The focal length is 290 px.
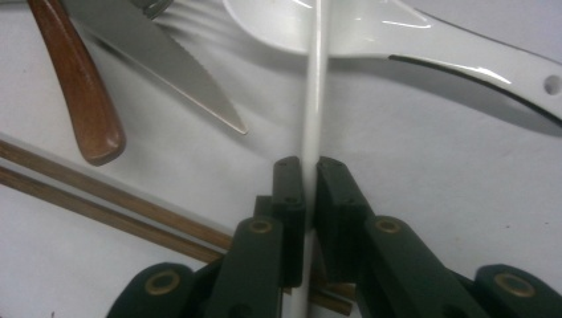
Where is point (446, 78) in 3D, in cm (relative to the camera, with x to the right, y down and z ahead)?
(6.1, -3.0, 10.6)

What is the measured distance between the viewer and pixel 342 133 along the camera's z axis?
0.111m

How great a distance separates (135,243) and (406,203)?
11.2 centimetres

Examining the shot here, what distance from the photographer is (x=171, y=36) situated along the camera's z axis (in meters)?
0.123

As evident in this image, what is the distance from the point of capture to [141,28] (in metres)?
0.116

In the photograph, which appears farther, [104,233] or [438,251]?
[104,233]

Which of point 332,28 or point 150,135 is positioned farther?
point 150,135

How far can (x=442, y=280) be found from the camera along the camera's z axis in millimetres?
51

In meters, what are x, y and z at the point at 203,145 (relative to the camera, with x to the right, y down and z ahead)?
(-0.032, -0.006, 0.120)

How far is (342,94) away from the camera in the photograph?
0.112 m

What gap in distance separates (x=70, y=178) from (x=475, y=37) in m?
0.168

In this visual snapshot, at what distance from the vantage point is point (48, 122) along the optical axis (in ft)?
0.436

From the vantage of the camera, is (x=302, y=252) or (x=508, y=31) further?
(x=508, y=31)

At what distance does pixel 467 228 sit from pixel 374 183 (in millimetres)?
36

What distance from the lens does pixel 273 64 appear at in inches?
4.59

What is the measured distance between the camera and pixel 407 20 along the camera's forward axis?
0.096m

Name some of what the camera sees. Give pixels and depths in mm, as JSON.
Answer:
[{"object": "white spoon", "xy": [411, 33], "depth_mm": 96}, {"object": "knife", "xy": [166, 60], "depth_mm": 111}, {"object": "white chopstick", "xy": [316, 85], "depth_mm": 84}]

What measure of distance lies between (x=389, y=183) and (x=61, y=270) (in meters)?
0.147
